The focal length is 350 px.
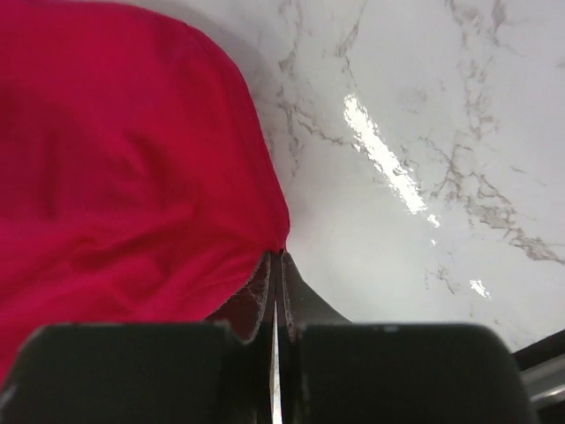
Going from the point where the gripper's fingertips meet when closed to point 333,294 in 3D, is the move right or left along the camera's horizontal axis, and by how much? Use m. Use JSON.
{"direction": "right", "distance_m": 0.033}

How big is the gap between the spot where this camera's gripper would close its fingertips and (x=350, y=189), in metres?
0.061

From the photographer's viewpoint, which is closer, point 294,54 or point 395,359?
point 395,359

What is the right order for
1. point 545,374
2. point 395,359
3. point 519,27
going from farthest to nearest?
1. point 545,374
2. point 519,27
3. point 395,359

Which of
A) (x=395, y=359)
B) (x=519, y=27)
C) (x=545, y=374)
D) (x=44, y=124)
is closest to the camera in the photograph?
(x=395, y=359)

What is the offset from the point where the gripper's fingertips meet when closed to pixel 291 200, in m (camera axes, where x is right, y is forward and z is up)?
(0.008, 0.038, 0.027)

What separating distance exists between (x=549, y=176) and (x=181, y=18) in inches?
7.74

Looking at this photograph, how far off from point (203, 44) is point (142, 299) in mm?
141

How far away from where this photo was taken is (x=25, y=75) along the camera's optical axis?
0.167 meters

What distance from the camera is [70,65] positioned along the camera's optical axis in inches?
6.44

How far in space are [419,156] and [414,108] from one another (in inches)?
0.95

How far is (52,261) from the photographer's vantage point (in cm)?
19.4

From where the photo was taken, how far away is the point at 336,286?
201 mm

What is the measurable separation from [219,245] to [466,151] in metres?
0.136

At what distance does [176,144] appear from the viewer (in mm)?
175

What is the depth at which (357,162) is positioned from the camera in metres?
0.177

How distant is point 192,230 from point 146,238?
2.6 centimetres

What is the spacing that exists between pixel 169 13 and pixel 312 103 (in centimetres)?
8.0

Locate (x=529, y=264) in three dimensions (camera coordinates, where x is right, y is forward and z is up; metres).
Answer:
(0.136, 0.187, -0.028)

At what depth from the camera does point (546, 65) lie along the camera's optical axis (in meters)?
0.156

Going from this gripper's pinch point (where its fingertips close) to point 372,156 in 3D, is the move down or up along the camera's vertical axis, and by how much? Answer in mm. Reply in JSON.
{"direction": "up", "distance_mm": 49}

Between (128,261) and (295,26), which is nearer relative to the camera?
(295,26)

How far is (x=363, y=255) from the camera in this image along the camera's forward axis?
19.3cm

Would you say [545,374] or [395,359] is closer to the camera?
[395,359]

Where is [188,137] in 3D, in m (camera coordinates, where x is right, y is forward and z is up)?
(-0.047, 0.174, 0.038)

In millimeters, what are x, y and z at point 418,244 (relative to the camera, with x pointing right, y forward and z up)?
(75, 188, -17)

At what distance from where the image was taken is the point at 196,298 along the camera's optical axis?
19.3 centimetres
